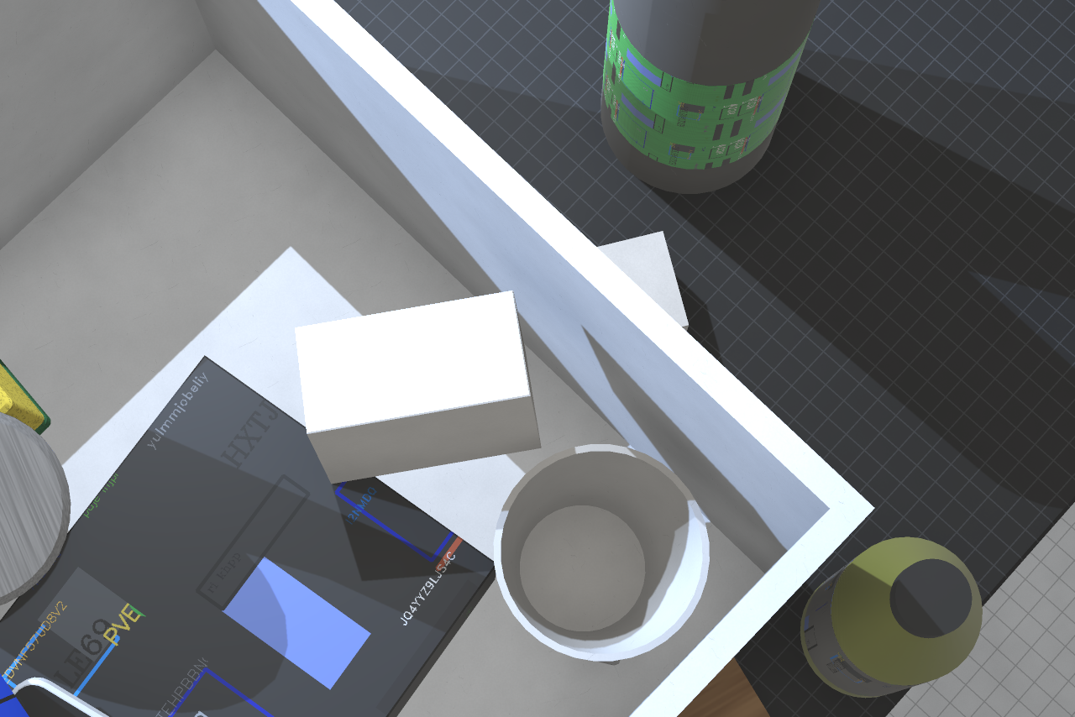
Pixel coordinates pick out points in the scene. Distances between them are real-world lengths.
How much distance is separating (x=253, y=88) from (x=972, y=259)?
14.44 inches

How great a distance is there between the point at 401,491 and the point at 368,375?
16.4 cm

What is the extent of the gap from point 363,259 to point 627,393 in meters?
0.181

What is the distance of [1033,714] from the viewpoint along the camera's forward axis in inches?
61.26

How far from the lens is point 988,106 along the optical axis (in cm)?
101.7

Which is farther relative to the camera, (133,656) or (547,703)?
(547,703)

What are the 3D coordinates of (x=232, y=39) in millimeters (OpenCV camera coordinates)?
(-145, -151, 962)

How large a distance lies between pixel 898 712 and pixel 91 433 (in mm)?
794

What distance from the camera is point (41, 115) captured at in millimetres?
921

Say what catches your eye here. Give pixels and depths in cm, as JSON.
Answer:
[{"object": "bottle", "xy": [892, 619], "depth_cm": 81.2}]

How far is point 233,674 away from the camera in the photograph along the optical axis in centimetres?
84.4

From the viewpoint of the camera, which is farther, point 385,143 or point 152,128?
point 152,128

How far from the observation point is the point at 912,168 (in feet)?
3.312

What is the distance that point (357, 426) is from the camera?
811 mm

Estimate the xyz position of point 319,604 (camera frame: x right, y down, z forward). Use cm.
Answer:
(-9.1, 10.3, 85.2)

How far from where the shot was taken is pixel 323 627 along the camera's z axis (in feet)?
2.788

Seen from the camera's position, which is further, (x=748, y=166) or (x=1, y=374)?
(x=748, y=166)

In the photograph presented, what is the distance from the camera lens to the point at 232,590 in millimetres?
852
